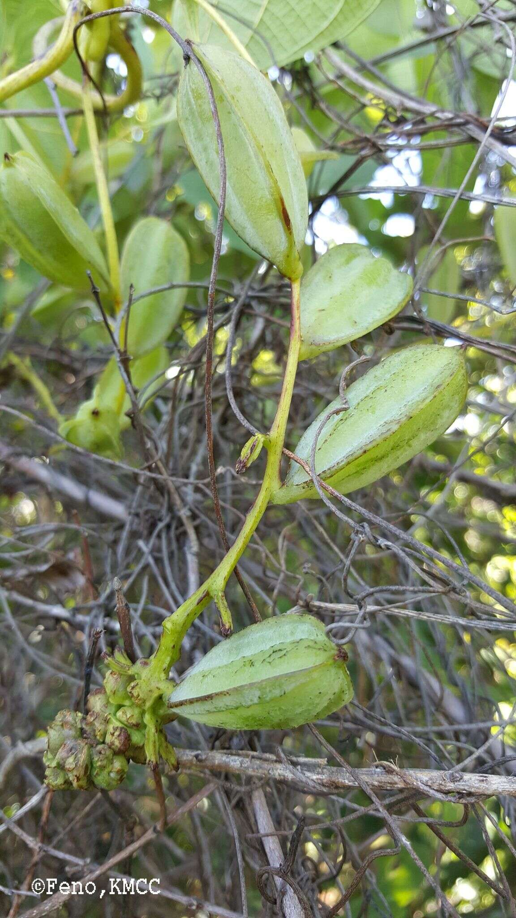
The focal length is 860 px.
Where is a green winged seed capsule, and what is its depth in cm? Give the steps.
Pixel: (247, 154)
Endpoints: (201, 44), (297, 277)
Span in pixels = sqrt((297 - 201)^2 + (277 - 44)^2) = 252 px
Actual span: about 4.5 cm
Distance from the camera = focal length * actual span / span in pixels = 860 * 4.5 / 252 = 15.4 cm
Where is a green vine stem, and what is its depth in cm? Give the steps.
Pixel: (248, 530)
Endpoints: (156, 691), (296, 283)
Span in pixels = sqrt((296 - 156)^2 + (691 - 283)^2) = 431 px
Actual span: about 7.4 cm
Distance from the camera = focal length * actual span / span in pixels = 860 * 7.4 / 431 = 14.8 cm
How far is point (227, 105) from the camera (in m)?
0.15
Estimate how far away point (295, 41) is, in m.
0.21
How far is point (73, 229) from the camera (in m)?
0.19
